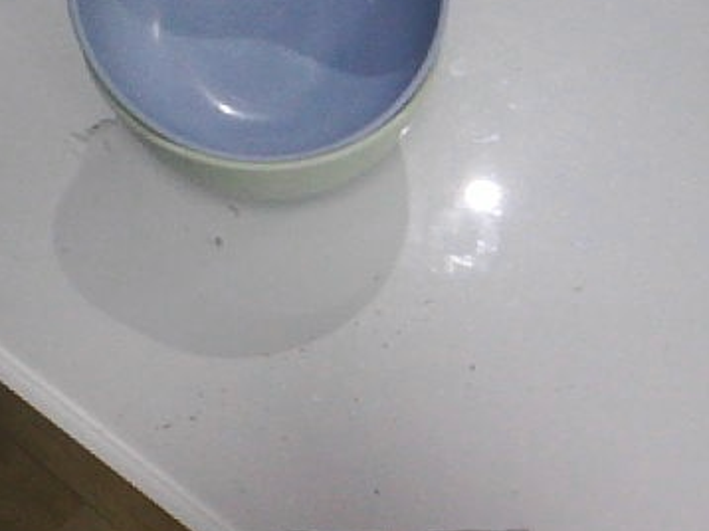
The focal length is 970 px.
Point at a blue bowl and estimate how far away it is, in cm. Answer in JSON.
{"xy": [258, 28], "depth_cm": 40.6}
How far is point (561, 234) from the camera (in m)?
0.401
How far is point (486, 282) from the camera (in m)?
0.390
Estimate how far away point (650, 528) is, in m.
0.354
